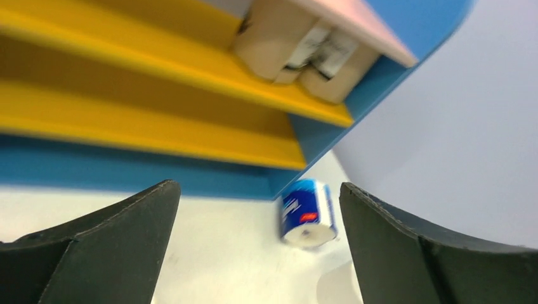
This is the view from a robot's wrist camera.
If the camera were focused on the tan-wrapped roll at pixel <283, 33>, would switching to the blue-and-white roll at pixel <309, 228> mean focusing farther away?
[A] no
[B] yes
[B] yes
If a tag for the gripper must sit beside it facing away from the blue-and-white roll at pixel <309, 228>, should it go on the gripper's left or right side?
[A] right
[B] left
[B] left
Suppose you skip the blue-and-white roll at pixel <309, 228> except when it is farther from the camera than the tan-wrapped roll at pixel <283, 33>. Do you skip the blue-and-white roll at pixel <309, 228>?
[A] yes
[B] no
[B] no
